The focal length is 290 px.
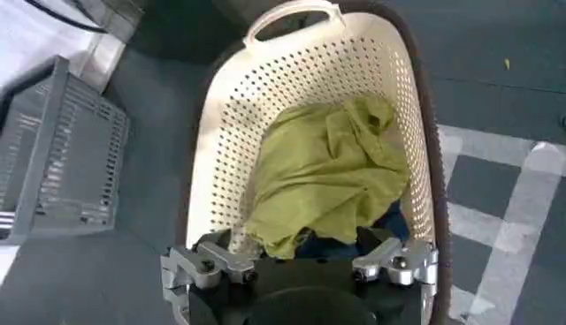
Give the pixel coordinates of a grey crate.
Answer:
[62,158]

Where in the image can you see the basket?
[222, 150]

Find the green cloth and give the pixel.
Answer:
(323,173)

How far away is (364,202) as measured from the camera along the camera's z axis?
324mm

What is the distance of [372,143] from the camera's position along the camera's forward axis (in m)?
0.334

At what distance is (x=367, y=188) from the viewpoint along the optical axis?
0.321 meters
